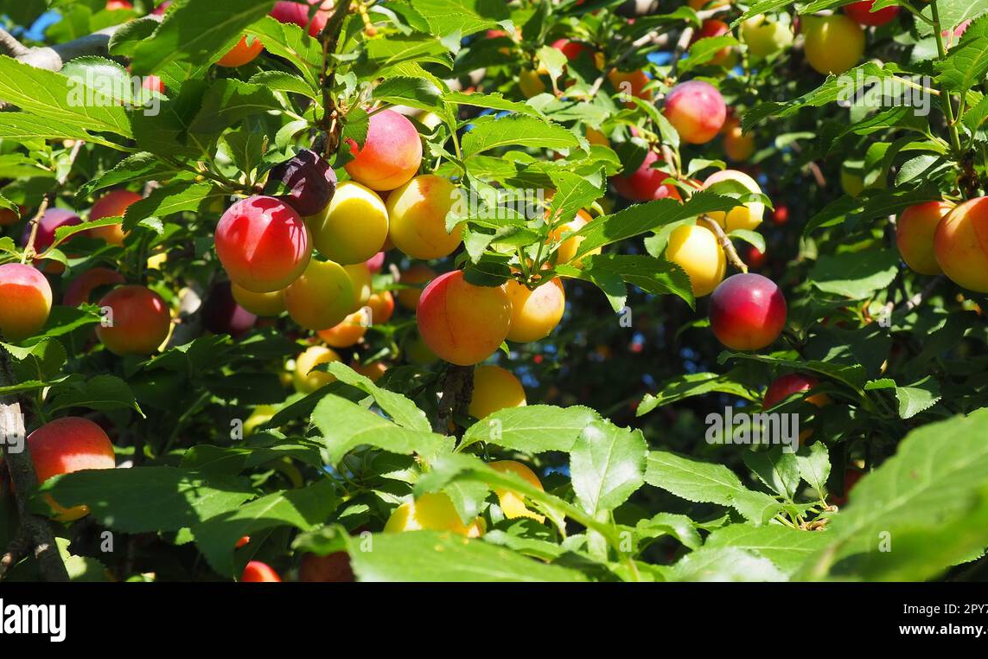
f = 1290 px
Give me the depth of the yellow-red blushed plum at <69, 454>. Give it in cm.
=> 45.4 centimeters.
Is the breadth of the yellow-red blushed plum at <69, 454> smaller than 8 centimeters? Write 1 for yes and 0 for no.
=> 1
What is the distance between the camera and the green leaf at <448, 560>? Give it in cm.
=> 30.9 centimeters from the camera.
